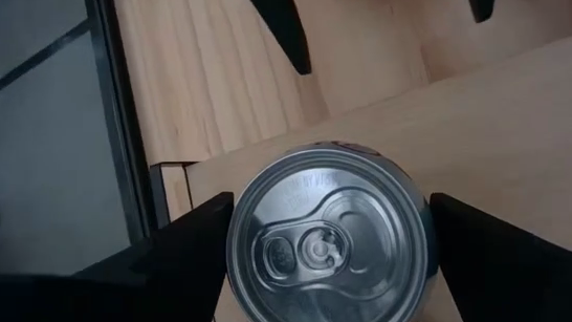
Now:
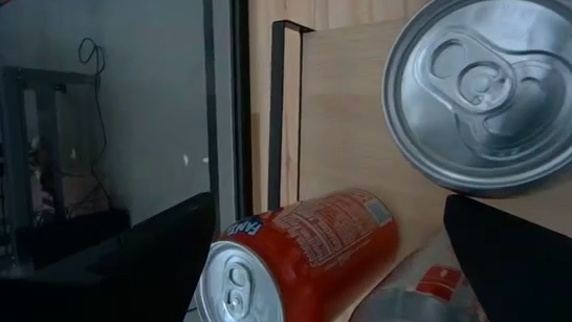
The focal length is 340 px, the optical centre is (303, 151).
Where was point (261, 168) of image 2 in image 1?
hidden
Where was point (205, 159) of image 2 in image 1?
hidden
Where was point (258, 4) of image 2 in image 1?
[150, 135]
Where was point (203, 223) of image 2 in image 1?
on the gripper
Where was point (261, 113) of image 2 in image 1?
hidden
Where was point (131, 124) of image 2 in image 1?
hidden
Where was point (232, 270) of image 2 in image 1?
out of view
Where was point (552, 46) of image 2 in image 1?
[334, 186]
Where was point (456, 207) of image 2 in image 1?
on the gripper
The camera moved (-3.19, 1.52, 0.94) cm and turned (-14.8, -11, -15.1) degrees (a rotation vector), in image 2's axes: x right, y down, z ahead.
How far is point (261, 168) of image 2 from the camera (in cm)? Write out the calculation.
Same point in image 1: hidden, so can't triangulate
Depth by eye ≈ 48.4 cm
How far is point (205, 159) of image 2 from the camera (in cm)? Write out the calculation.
Same point in image 1: hidden, so can't triangulate
Depth by eye ≈ 184.7 cm
